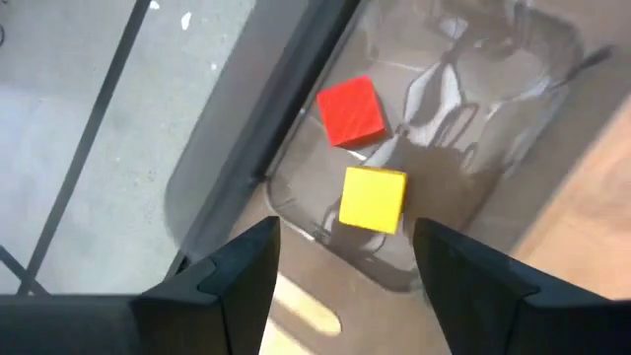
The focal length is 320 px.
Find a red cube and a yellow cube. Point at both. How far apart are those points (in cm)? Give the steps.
Red cube: at (351, 111), depth ≈ 16.1 cm
Yellow cube: at (373, 200), depth ≈ 16.2 cm
Difference across the image ≈ 4.6 cm
Depth difference = 16.2 - 16.1 = 0.1 cm
Straight-line distance = √(difference across the image² + depth difference²) = √(4.6² + 0.1²) = 4.6 cm
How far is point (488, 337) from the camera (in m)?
0.068
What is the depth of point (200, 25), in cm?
119.4
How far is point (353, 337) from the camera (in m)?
0.203
